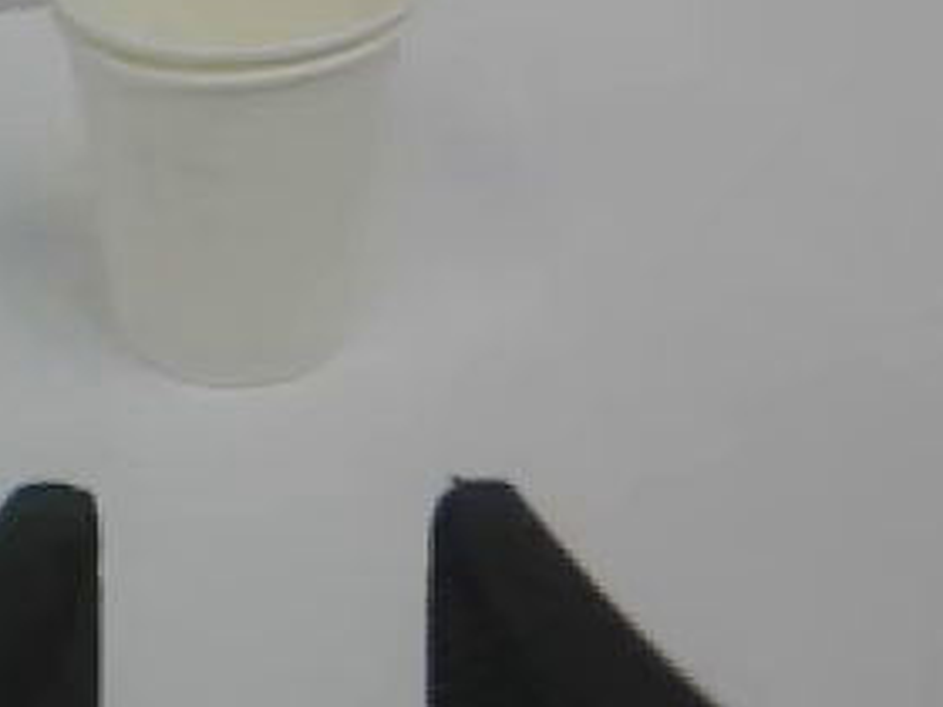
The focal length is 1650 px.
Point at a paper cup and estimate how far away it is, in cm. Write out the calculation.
Position in the image: (230, 139)
Edge pixels: (89, 138), (388, 138)
Size in the image = 388 - 89 = 299 px
Actual size ~ 6.0 cm
Distance from the camera = focal length * actual size / size in the image = 1650 * 6.0 / 299 = 33.1 cm
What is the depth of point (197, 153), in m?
0.31
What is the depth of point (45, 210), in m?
0.40
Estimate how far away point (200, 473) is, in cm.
32.5
